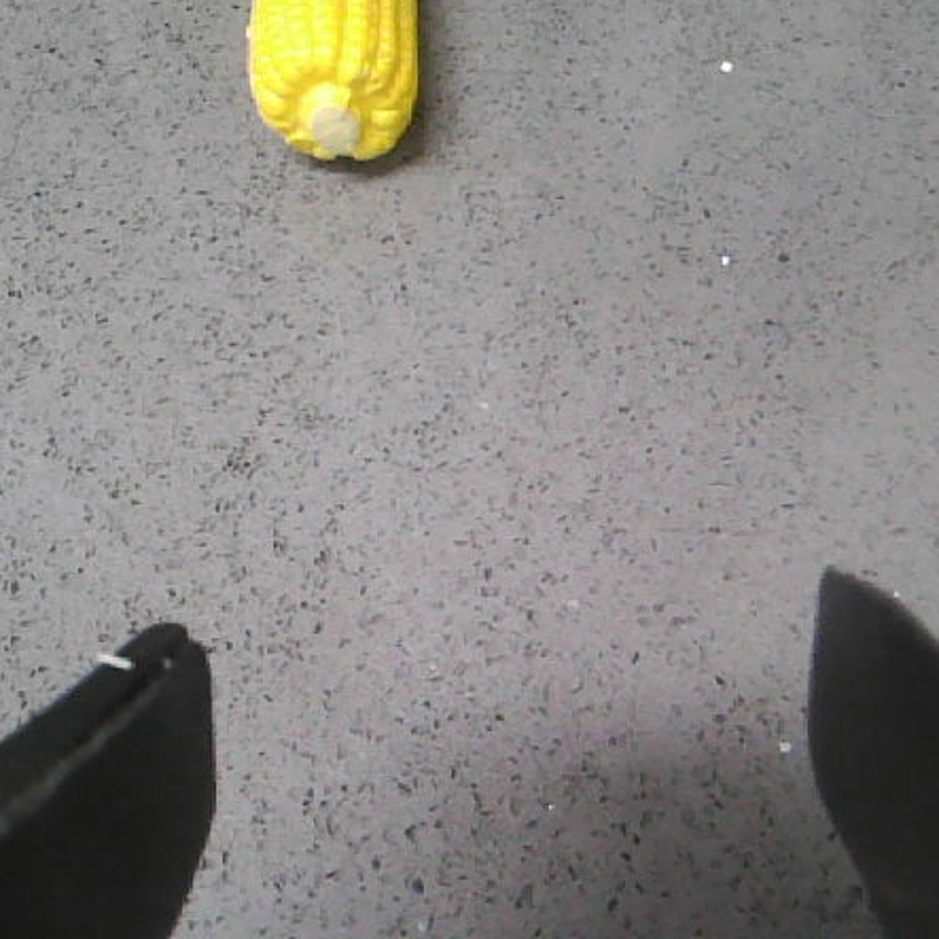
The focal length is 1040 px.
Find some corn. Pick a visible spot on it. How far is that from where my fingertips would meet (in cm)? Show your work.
Where the fingertips would meet: at (524, 692), depth ≈ 11.7 cm
Corn: at (331, 11), depth ≈ 29.7 cm
Forward = object depth - fingertip depth = 29.7 - 11.7 = 18.0 cm
Right of the fingertips ≈ -5.0 cm
Down from the fingertips ≈ -14.3 cm
Total distance = √(forward² + right² + down²) = √(18.0² + (-5.0)² + (-14.3)²) = 23.5 cm
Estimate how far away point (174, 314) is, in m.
0.298
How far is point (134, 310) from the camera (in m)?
0.298
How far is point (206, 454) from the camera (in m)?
0.275
